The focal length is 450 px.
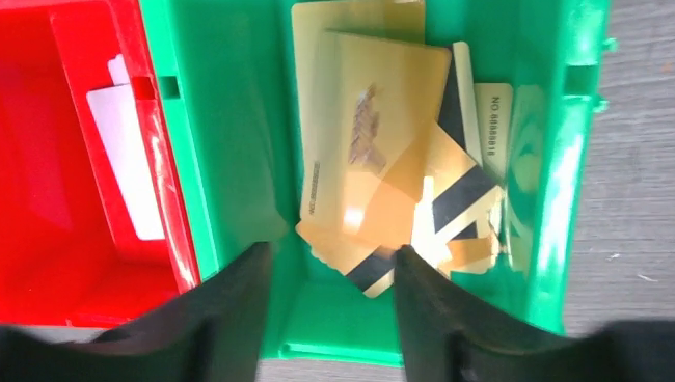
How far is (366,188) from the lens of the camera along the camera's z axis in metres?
0.204

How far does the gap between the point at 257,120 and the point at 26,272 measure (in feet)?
0.465

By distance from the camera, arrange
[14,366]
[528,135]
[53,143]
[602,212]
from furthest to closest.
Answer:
[53,143], [602,212], [528,135], [14,366]

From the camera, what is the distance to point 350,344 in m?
0.202

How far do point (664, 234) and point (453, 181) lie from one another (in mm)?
93

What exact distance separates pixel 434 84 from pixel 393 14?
0.032 m

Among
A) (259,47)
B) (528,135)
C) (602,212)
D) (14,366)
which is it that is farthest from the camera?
(602,212)

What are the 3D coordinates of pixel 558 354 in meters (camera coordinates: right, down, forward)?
(0.021, 0.016, 0.042)

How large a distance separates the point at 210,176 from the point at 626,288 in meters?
0.190

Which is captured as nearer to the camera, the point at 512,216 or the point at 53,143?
the point at 512,216

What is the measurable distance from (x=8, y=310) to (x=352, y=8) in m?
0.206

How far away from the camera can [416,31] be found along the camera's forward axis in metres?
0.174

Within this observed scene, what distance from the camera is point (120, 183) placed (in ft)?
0.813

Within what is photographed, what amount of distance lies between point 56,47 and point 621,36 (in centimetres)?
25.5

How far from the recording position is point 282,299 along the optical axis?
0.211 m

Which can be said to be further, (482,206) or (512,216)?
(482,206)

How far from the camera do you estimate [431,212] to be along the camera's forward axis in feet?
0.667

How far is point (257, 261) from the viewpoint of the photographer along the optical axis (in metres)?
0.124

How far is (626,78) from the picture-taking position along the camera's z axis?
17.1 cm

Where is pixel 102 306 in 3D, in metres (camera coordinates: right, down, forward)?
(-0.127, 0.063, 0.241)

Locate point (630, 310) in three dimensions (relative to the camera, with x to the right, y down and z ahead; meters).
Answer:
(0.137, 0.056, 0.207)

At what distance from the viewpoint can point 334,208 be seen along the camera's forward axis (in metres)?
0.211
